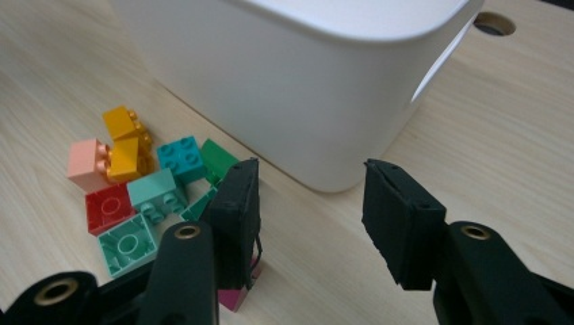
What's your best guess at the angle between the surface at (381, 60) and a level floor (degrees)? Approximately 86 deg
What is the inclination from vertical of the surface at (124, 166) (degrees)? Approximately 88 deg
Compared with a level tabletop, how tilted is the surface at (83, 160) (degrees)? Approximately 1 deg
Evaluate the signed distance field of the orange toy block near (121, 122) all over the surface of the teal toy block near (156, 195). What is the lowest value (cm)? Approximately 4 cm
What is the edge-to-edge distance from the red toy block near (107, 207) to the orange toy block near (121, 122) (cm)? Approximately 4 cm
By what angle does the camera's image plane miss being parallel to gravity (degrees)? Approximately 58 deg
